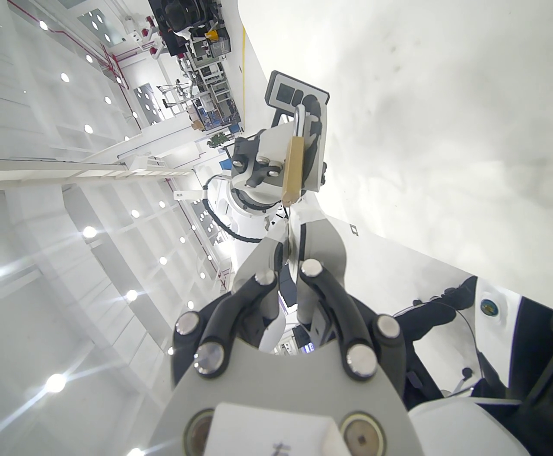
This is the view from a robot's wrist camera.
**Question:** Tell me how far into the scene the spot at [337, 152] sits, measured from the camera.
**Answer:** I'd estimate 370 millimeters.

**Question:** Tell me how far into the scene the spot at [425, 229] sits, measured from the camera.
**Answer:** I'd estimate 254 millimeters.

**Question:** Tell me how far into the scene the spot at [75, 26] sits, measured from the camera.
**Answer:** I'd estimate 4109 millimeters.

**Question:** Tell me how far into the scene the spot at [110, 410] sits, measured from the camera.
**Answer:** I'd estimate 2345 millimeters.

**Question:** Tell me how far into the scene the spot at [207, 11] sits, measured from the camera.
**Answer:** I'd estimate 3012 millimeters.

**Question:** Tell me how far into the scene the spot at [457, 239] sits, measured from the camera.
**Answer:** I'd estimate 212 millimeters.

